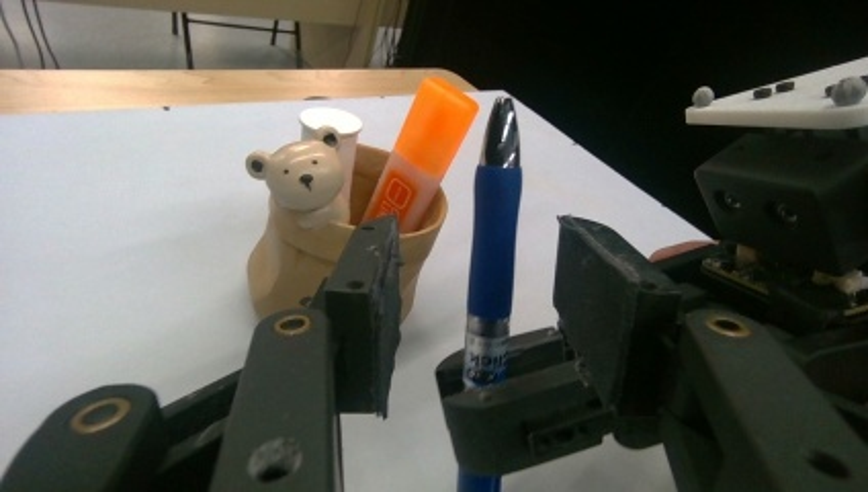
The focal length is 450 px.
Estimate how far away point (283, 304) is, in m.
0.199
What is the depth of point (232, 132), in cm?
33.1
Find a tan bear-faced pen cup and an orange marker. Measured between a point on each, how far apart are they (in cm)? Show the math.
Tan bear-faced pen cup: at (308, 255), depth ≈ 18.2 cm
Orange marker: at (420, 154), depth ≈ 19.6 cm
Offset in the image plane ≈ 6.3 cm
Depth offset = 19.6 - 18.2 = 1.4 cm
Straight-line distance = √(offset in the image plane² + depth offset²) = √(6.3² + 1.4²) = 6.5 cm
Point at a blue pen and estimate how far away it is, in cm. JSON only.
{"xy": [494, 236], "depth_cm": 9.6}
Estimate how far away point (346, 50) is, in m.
1.655
